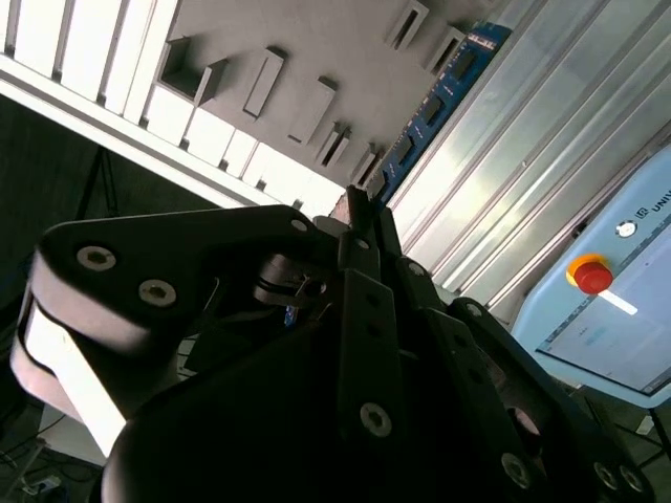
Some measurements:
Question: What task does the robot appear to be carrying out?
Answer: Handling or inserting a circuit board

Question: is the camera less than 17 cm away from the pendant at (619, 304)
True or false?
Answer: False.

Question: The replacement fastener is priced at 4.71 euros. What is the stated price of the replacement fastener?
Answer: The replacement fastener is priced at 4.71 euros.

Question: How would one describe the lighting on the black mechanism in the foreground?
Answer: Dim and heavily shadowed

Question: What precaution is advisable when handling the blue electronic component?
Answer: Hold it by its edges

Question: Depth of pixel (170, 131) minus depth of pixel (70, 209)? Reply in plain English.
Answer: Estimated -98.5 cm.

